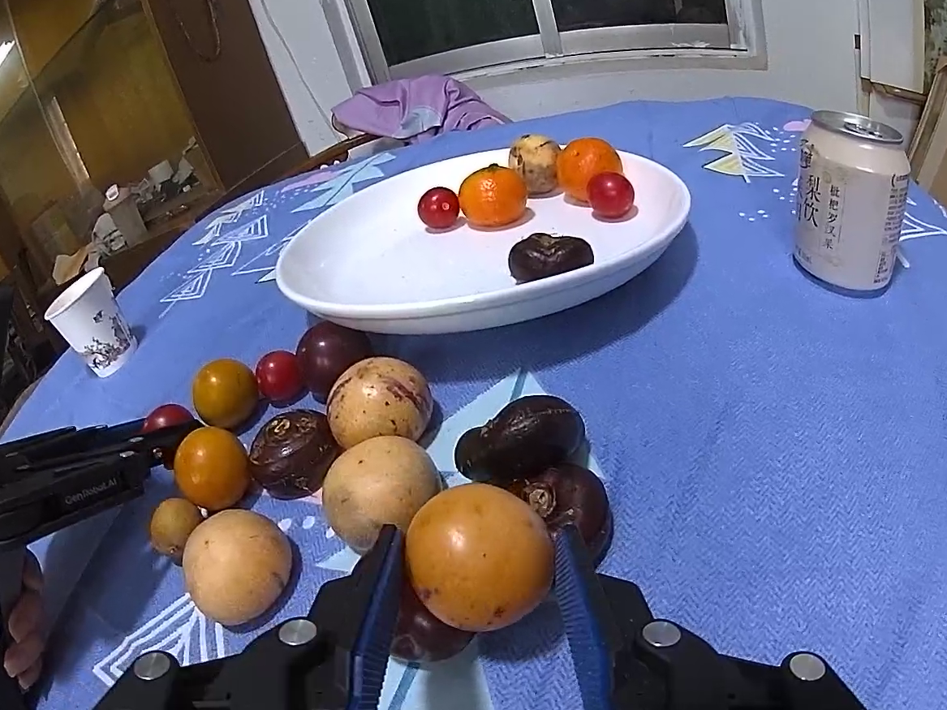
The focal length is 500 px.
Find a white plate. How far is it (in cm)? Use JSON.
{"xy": [368, 268], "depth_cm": 31.9}
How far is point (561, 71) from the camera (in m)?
1.11
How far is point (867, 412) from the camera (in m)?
0.16
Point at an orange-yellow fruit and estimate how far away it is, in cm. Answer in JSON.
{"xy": [480, 557], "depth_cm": 11.0}
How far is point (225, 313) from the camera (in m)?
0.37
